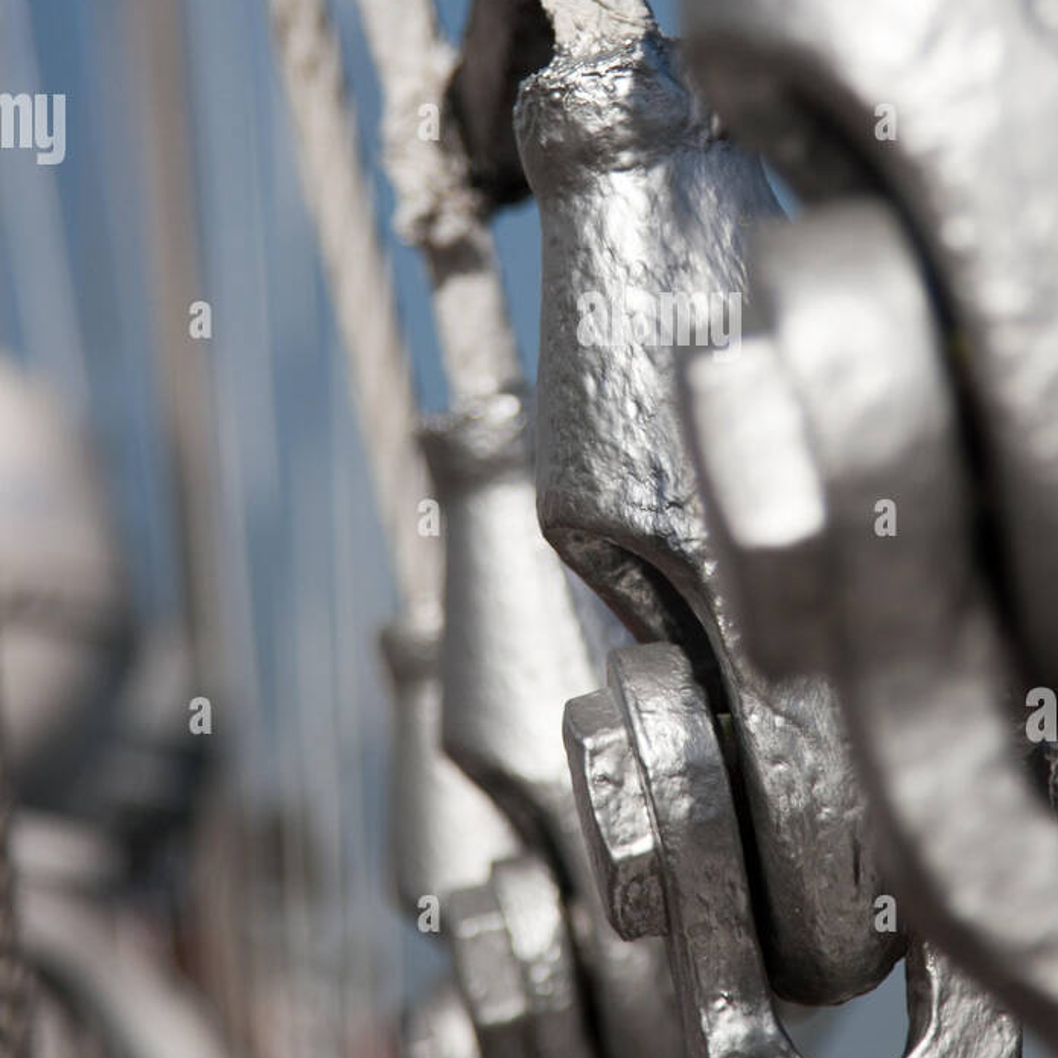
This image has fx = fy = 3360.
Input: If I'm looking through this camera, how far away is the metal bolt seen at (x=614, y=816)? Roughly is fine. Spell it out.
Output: eighty-one centimetres
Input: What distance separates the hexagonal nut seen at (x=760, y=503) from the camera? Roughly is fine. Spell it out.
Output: sixty-one centimetres
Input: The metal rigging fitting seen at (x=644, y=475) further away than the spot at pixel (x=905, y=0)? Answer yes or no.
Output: yes
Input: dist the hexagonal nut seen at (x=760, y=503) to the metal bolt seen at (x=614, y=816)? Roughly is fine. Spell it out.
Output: twenty-two centimetres
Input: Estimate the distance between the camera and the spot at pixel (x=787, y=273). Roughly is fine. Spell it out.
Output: sixty centimetres
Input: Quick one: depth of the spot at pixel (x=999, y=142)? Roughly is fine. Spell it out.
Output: fifty-nine centimetres
